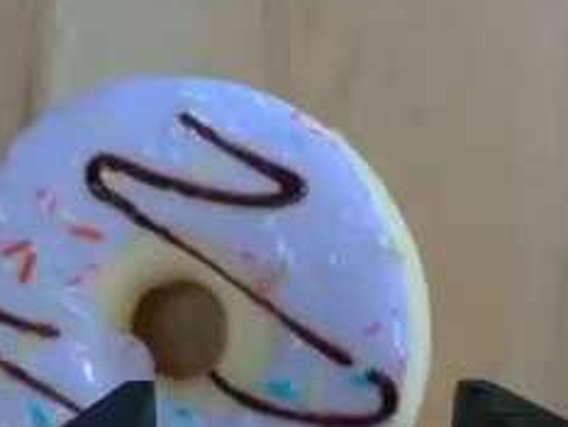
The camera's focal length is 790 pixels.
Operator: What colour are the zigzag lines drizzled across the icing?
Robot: Dark brown
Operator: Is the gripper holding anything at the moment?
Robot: No, the gripper's jaws are open and nothing is held between them.
Operator: I'm trying to tell which is farther from the camera, the surface at 230,237 or the surface at 544,237.
Robot: The surface at 544,237
Operator: How far does the camera sit from the surface at 481,394? (in cm)
Robot: Approx. 10.4 cm
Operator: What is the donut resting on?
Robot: The donut is on a light wooden surface.
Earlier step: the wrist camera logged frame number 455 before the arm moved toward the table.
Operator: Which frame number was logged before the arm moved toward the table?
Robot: Frame 455
